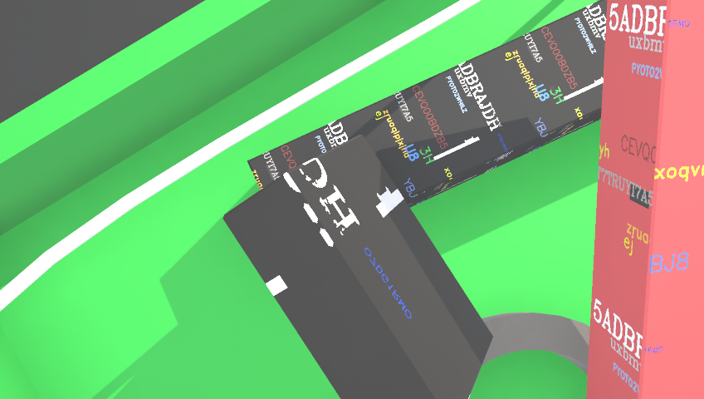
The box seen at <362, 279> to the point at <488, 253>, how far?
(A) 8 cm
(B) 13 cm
B
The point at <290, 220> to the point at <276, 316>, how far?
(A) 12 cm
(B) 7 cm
A
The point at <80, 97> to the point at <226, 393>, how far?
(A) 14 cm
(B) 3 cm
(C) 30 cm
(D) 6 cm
A
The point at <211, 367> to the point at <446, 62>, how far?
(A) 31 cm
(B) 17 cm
B
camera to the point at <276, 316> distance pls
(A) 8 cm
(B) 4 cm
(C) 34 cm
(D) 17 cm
C
